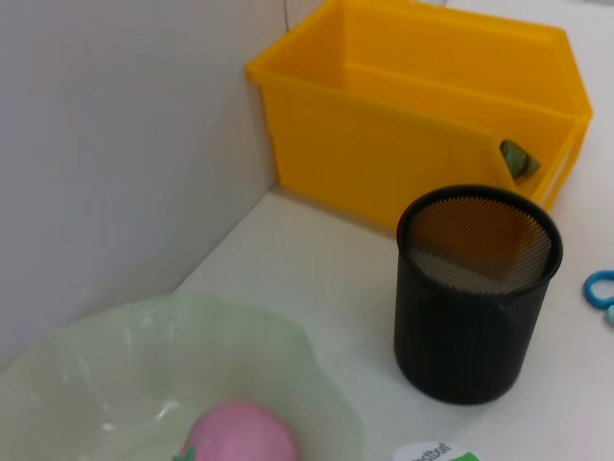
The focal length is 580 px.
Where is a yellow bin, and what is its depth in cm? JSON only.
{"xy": [404, 98], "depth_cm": 51.5}
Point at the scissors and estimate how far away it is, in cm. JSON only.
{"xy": [602, 304], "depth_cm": 39.2}
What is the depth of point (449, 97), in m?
0.491
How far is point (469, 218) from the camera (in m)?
0.350
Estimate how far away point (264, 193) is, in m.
0.505
